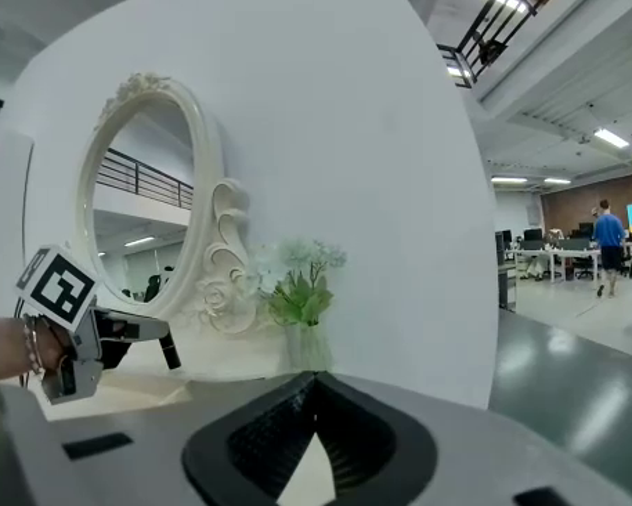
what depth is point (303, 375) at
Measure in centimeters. I'd say 9.4 centimeters.
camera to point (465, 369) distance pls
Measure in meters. It's 0.425 meters away.
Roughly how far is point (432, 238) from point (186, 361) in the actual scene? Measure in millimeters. approx 566 millimeters
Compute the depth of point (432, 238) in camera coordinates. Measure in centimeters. About 44.0 centimeters from the camera.
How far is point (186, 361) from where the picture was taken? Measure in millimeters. Point (186, 361) sits about 311 millimeters away.
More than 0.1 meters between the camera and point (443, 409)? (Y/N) N
